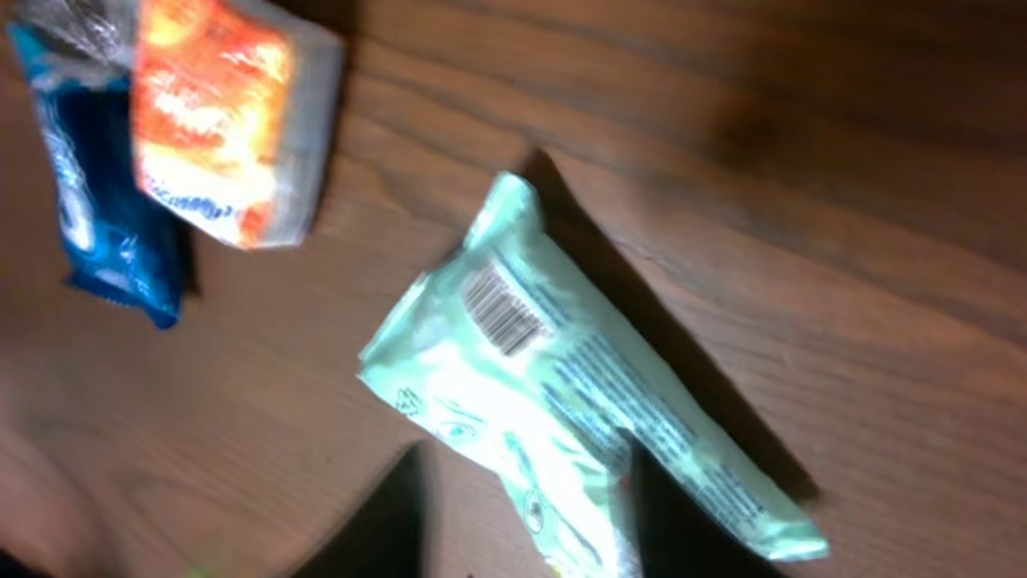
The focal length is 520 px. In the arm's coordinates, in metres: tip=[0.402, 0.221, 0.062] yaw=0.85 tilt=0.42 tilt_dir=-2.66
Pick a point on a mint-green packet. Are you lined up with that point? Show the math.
Mint-green packet: pixel (507, 360)
Going straight down, the gripper lands at: (574, 378)
Offset right in the picture ≈ -0.018 m
Offset up in the picture ≈ 0.003 m
Picture right, in the arm's axes = (cos(yaw), sin(yaw)) = (cos(0.85), sin(0.85)) = (0.660, 0.751)
Picture up, in the arm's axes = (-sin(yaw), cos(yaw)) = (-0.751, 0.660)
Move = offset right × picture right + offset up × picture up = -0.018 × (0.660, 0.751) + 0.003 × (-0.751, 0.660) = (-0.014, -0.012) m
Goal = tip + move = (0.402, 0.221) + (-0.014, -0.012) = (0.388, 0.209) m
Length of the move = √((-0.014)² + (-0.012)²) = 0.018 m
Lined up (within 0.02 m)? 0.018 < 0.02, so yes
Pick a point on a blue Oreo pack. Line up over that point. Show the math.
Blue Oreo pack: pixel (119, 232)
Going straight down, the gripper lands at: (574, 378)
Offset right in the picture ≈ -0.172 m
Offset up in the picture ≈ 0.026 m
Picture right, in the arm's axes = (cos(yaw), sin(yaw)) = (cos(0.85), sin(0.85)) = (0.660, 0.751)
Picture up, in the arm's axes = (-sin(yaw), cos(yaw)) = (-0.751, 0.660)
Move = offset right × picture right + offset up × picture up = -0.172 × (0.660, 0.751) + 0.026 × (-0.751, 0.660) = (-0.133, -0.112) m
Goal = tip + move = (0.402, 0.221) + (-0.133, -0.112) = (0.269, 0.109) m
Length of the move = √((-0.133)² + (-0.112)²) = 0.174 m
Lined up already (within 0.02 m)? 0.174 ≥ 0.02, so no
